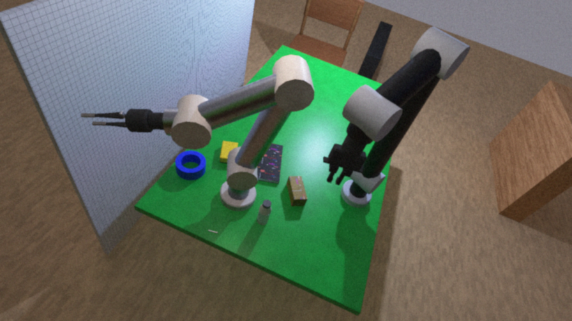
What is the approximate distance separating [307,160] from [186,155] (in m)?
0.53

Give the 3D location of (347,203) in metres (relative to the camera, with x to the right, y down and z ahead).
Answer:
(0.258, 0.180, 1.328)

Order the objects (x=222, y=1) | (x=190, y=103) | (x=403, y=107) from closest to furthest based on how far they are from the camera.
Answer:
(x=190, y=103), (x=403, y=107), (x=222, y=1)

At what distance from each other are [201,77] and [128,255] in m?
1.01

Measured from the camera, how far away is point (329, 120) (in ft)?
5.53

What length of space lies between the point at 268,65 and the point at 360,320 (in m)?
1.51

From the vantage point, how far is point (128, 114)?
0.86m

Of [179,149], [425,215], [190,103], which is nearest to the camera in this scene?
[190,103]

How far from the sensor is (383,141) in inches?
42.31

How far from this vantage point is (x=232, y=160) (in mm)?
1088

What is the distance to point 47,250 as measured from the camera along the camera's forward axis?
60.66 inches

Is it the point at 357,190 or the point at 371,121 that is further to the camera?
the point at 357,190

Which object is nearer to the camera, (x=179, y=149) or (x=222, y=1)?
(x=222, y=1)

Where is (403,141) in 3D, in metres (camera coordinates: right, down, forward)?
(0.996, -0.160, 2.697)

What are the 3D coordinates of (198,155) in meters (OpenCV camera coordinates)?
(-0.353, -0.019, 1.276)

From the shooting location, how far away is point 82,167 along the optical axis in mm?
1157

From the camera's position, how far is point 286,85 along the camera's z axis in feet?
2.62

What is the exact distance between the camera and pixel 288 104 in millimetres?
848

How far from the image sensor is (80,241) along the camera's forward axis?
5.250 feet

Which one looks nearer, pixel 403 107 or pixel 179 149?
pixel 403 107

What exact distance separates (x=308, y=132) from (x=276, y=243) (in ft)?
2.11

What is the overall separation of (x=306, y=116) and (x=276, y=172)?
18.07 inches

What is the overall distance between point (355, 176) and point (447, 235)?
125.9cm
